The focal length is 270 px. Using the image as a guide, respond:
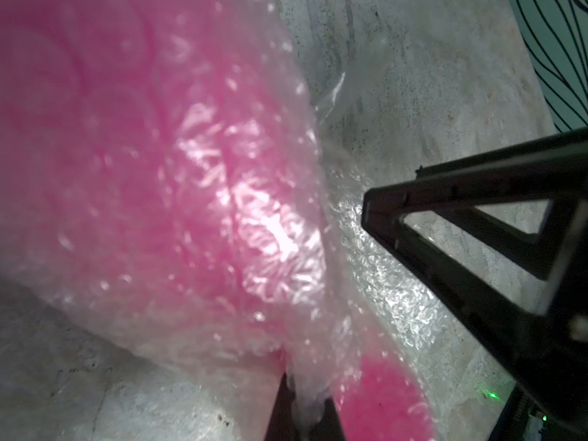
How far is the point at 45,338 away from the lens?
0.353ft

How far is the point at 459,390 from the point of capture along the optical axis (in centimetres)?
20.7

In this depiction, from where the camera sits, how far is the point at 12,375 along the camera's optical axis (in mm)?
103

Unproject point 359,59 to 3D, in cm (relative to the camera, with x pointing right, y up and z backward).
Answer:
(4.5, 10.2, -18.4)

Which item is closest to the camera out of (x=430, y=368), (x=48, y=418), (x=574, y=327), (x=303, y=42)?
(x=574, y=327)

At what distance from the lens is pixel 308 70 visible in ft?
0.544

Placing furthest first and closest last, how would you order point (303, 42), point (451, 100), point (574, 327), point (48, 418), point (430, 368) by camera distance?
point (451, 100) > point (430, 368) > point (303, 42) > point (48, 418) > point (574, 327)

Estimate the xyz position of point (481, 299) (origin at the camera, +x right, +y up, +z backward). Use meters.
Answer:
(0.063, -0.025, -0.088)

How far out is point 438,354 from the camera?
19.8 cm

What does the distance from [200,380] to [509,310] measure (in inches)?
5.17

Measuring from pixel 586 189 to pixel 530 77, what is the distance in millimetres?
323

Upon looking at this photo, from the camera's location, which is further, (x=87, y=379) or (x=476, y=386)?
(x=476, y=386)

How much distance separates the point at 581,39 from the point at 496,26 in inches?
4.88

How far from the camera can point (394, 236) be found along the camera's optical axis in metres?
0.110

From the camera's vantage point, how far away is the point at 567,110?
334 mm

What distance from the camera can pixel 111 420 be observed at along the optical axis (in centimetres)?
11.4

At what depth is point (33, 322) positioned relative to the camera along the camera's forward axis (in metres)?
0.106

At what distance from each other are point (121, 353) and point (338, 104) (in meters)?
0.172

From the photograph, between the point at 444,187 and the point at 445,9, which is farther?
the point at 445,9

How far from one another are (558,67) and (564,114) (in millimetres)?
56

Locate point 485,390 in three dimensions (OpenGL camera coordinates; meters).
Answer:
(0.162, -0.135, -0.218)

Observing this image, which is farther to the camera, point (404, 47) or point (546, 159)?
point (404, 47)

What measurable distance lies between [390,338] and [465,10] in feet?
0.901
